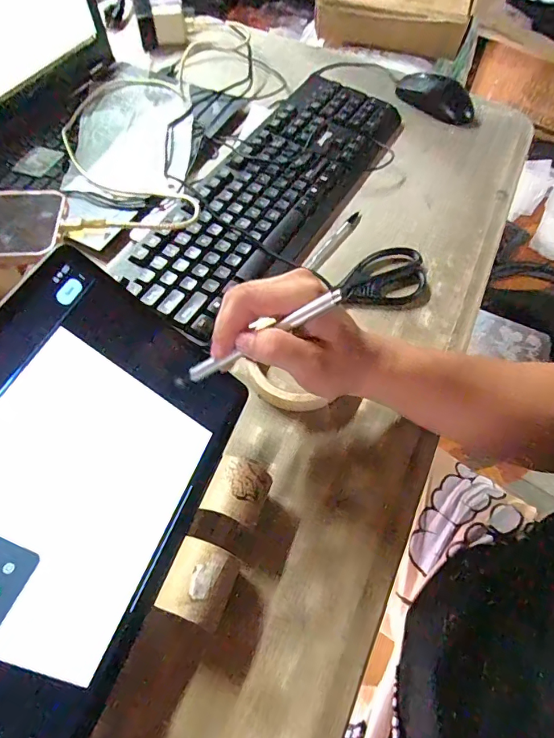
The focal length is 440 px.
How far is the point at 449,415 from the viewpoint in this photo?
1.073 feet

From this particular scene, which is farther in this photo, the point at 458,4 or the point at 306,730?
the point at 458,4

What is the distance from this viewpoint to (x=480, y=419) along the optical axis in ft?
1.071

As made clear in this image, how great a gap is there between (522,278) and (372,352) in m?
1.422

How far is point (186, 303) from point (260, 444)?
0.146 metres

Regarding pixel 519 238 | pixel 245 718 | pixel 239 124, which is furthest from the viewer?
pixel 519 238

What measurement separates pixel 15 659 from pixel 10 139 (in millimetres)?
563

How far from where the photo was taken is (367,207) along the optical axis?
0.509 meters

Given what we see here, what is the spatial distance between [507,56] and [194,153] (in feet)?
6.213

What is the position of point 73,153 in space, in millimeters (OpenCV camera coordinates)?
(-241, -255, 518)

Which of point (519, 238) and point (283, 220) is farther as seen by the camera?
point (519, 238)

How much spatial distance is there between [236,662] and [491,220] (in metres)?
0.513

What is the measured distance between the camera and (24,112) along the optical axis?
544 mm

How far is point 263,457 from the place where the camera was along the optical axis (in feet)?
1.145

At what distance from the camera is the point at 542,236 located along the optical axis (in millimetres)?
1638

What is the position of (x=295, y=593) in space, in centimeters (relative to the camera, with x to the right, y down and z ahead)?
(1.3, 15.2, 29.7)

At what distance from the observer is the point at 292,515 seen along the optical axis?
32.2cm

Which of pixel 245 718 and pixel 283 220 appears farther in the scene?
pixel 283 220

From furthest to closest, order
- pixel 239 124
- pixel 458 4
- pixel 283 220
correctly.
1. pixel 458 4
2. pixel 239 124
3. pixel 283 220

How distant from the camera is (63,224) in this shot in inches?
12.99

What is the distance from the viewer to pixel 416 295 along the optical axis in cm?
43.7

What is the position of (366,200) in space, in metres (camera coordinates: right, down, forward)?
(0.105, -0.197, 0.512)

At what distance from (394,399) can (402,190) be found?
328mm
